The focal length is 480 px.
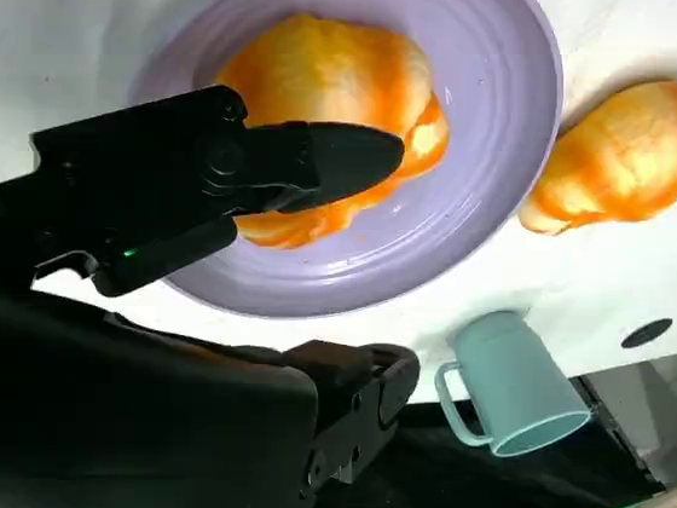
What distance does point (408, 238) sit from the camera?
273 millimetres

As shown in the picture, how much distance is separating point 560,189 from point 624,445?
3.100ft

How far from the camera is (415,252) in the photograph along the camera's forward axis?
27.7 cm

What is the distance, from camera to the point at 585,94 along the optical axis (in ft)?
0.79

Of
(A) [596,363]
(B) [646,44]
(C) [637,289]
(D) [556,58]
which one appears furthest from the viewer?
(A) [596,363]

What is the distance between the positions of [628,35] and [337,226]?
0.16m

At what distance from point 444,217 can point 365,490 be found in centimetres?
64.0

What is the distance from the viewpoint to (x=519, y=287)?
36.7 cm

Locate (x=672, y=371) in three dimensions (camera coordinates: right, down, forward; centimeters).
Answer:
(114.3, 40.5, 161.4)

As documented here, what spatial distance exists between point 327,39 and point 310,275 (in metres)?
0.14

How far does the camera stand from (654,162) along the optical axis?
23.1 centimetres

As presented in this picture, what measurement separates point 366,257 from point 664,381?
181.0cm

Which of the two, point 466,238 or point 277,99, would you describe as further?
point 466,238

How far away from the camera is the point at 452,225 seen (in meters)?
0.27

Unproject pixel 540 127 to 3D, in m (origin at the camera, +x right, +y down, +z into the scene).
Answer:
(0.091, -0.057, 0.217)

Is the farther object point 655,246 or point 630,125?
point 655,246

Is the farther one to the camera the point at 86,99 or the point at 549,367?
the point at 549,367

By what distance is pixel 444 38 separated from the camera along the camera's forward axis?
0.19 meters

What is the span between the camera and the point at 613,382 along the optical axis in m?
1.75

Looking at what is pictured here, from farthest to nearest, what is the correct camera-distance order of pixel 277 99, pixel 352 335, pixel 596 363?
pixel 596 363
pixel 352 335
pixel 277 99

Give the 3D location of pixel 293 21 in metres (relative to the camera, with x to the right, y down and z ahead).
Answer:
(-0.015, -0.078, 0.160)

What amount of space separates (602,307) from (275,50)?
401 mm

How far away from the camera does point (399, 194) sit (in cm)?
25.2
